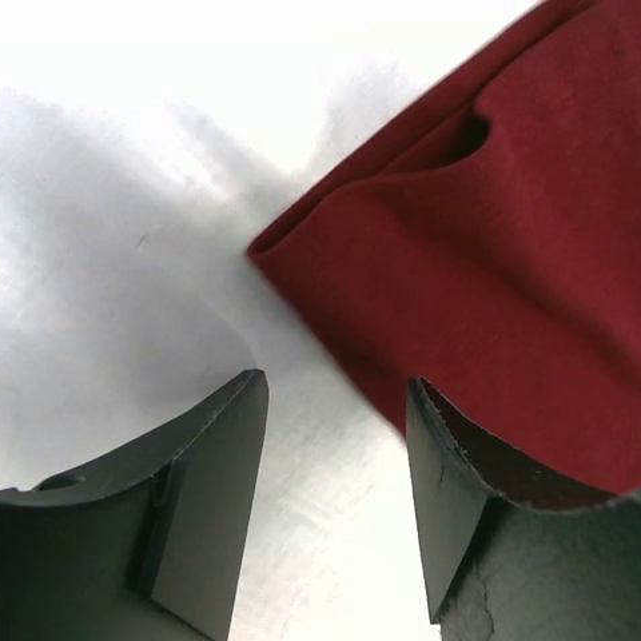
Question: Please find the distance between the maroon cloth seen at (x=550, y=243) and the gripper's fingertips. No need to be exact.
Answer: 9 centimeters

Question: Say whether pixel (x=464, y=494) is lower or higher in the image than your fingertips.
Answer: lower

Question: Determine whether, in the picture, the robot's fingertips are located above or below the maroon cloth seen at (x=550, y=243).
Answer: below

